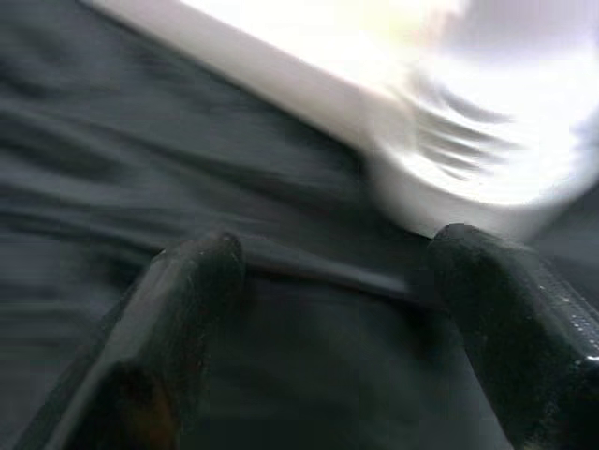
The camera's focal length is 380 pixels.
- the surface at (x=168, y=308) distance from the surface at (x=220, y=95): 12 cm
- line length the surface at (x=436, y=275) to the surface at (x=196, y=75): 14 cm
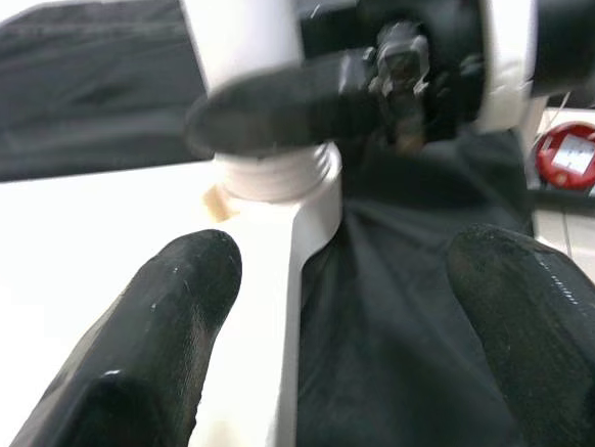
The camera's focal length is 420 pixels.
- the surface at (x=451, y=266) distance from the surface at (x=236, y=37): 10 cm
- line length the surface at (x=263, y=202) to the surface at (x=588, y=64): 12 cm
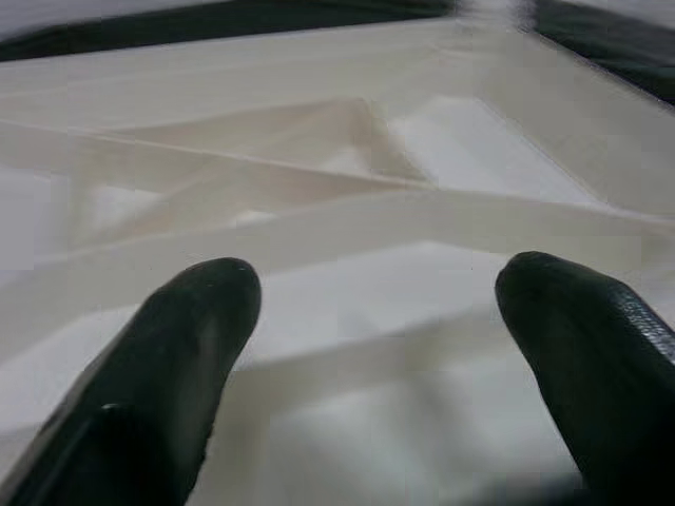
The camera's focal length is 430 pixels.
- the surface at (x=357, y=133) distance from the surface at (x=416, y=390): 16 cm
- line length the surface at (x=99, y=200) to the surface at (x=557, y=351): 21 cm
